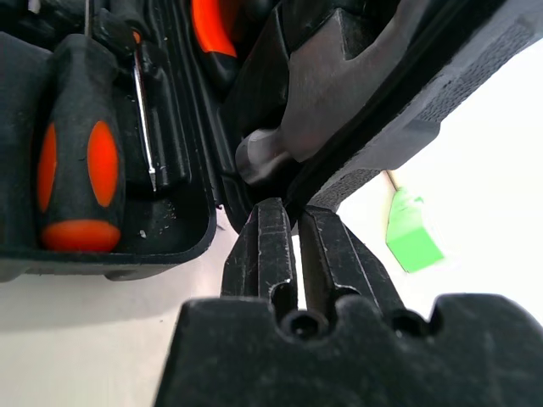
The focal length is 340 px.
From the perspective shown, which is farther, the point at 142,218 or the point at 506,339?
the point at 142,218

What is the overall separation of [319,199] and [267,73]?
0.051 meters

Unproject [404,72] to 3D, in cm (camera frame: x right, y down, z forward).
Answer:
(3.3, -3.1, 8.1)

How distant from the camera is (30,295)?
0.325ft

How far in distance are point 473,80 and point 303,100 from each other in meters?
0.045

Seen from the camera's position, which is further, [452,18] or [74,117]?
[74,117]

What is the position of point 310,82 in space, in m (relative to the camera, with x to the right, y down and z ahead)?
(0.013, -0.036, 0.101)

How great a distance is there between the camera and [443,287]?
39.7 centimetres

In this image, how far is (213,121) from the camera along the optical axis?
0.502 ft

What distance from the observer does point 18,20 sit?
0.131m

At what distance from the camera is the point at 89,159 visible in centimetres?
10.9

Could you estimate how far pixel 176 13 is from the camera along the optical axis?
17.5 cm

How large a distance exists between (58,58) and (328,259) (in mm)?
124

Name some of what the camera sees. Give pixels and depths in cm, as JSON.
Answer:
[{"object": "screwdriver handle", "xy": [77, 178], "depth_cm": 10.5}]

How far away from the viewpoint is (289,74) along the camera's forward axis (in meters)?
0.110

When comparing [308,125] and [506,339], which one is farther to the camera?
[308,125]

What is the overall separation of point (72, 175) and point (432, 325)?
10.5 cm

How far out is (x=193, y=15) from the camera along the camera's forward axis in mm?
168
